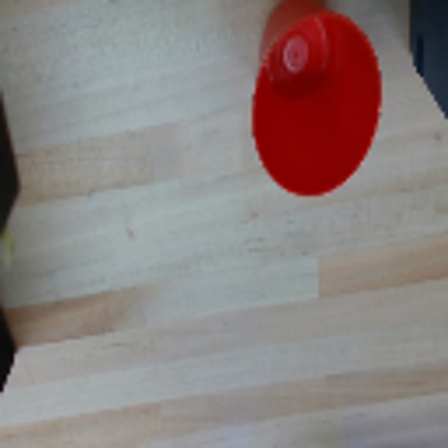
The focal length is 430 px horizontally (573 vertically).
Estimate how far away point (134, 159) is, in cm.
35.2
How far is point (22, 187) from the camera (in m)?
0.358
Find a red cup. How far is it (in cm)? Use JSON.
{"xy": [316, 99], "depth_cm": 33.0}
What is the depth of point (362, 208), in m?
0.373
